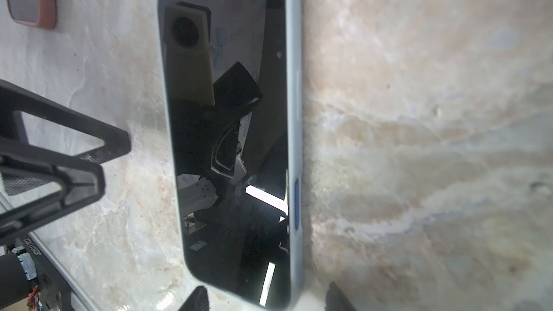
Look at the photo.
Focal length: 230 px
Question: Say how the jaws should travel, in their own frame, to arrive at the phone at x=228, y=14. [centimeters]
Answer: Left by 1 centimeter, up by 10 centimeters and forward by 5 centimeters

